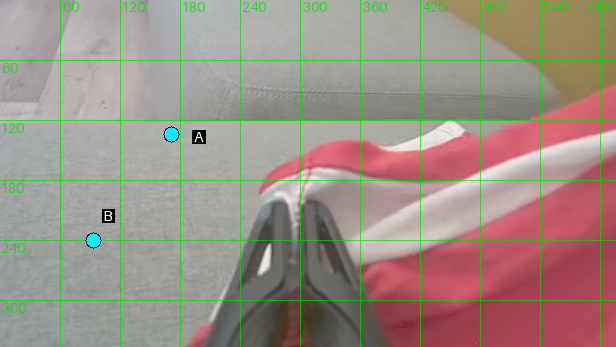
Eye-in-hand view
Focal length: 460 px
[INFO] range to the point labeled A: 0.32m
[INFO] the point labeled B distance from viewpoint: 0.21m
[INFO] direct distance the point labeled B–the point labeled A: 0.12m
